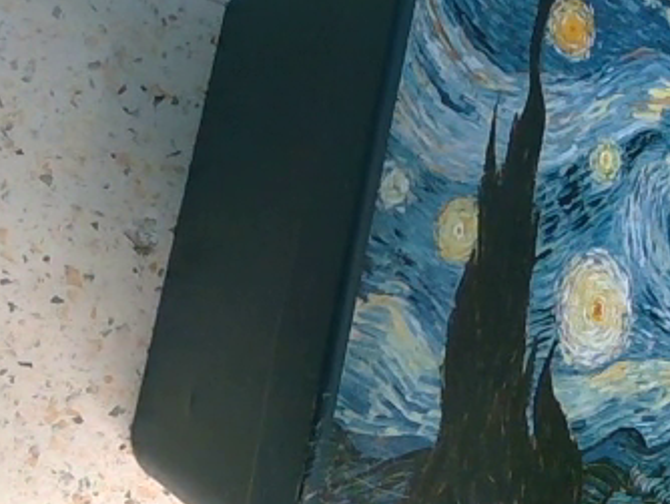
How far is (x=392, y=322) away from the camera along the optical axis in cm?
12.8

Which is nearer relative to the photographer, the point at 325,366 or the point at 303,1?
the point at 325,366

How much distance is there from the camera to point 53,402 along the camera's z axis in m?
0.171

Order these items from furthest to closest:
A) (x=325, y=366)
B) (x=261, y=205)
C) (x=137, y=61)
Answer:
(x=137, y=61) > (x=261, y=205) > (x=325, y=366)

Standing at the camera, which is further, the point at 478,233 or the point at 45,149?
the point at 45,149

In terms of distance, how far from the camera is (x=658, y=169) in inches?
6.53

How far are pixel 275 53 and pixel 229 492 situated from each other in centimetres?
8.6

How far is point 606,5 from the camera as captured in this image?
154 mm

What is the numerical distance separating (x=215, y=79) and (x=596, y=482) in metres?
0.121

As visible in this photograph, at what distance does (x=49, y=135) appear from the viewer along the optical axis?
6.54 inches

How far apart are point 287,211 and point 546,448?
66 millimetres

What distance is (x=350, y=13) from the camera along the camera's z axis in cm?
13.5

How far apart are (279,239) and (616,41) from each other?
78 mm

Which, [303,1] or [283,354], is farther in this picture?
[303,1]

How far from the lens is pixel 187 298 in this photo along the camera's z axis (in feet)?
0.559

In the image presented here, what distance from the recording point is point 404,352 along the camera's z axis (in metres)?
0.130

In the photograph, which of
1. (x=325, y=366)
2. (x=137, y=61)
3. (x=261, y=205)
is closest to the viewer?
(x=325, y=366)

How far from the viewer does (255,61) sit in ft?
0.545

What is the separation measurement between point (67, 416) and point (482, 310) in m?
0.095

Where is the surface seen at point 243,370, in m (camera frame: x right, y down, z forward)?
(-0.017, 0.021, 0.143)

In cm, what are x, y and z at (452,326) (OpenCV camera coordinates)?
(2.0, 1.2, 13.6)

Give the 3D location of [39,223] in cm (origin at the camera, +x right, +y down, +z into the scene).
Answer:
(-6.4, -0.6, 16.6)

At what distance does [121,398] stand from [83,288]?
1.08 inches
